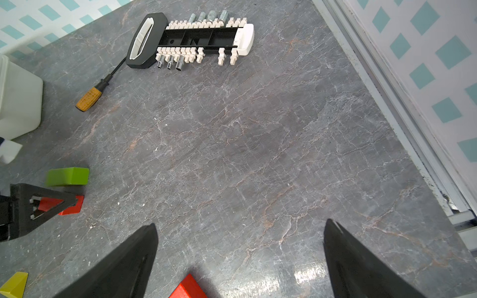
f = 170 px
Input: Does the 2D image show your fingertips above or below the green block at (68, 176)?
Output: Below.
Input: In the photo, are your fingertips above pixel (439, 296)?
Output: Yes.
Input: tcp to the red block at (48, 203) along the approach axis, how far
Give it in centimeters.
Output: 16.0 centimeters.
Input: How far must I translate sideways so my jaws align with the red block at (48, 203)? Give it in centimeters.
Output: Left by 33.9 centimeters.
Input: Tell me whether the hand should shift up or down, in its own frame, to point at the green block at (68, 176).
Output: Down.
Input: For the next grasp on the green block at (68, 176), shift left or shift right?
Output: Left.
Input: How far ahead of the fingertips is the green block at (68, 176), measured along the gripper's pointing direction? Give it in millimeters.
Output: 185 millimeters.
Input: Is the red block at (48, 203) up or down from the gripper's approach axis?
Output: Down.
